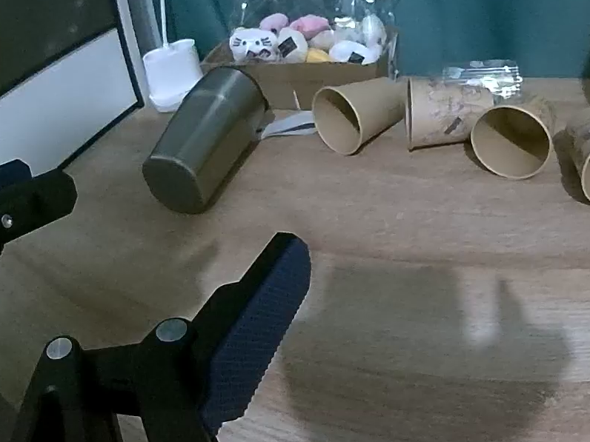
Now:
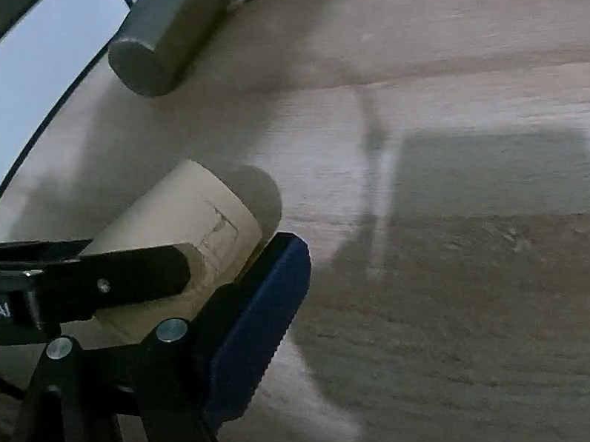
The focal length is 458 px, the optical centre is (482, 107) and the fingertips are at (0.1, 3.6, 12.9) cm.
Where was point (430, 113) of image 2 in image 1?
[466, 299]
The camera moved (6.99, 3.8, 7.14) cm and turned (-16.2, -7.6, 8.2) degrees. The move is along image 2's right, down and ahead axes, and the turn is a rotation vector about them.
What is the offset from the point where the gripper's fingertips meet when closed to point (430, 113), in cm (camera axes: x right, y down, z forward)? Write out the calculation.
Same point in image 1: (466, 299)
Lens distortion: significant, but it mostly cancels in the depth
Without the rotation = (466, 299) rotated by (16.2, 7.6, -8.2) degrees = (543, 157)
Shift in x = 543 − 430 = 113 px
Pixels from centre = 543 − 482 = 61 px
Depth = (focal length × move right − pixels from centre × move ahead) / shift = (458 × 6.99 − 61 × 7.14) / 113 = (3201.42 − 435.54) / 113 = 2765.88 / 113 = 24.5 cm
Right of the camera = (x − centre x) × depth / focal length = (430 − 482) × 24.5 / 458 = -2.8 cm
Down from the camera = (y − centre y) × depth / focal length = (113 − 107) × 24.5 / 458 = 0.3 cm
From the fingertips = (right, down, depth) − fingertips = (-2.8, 0.3, 24.5) − (0.1, 3.6, 12.9) = (-2.9, -3.3, 11.6) cm
Between the fingers? no
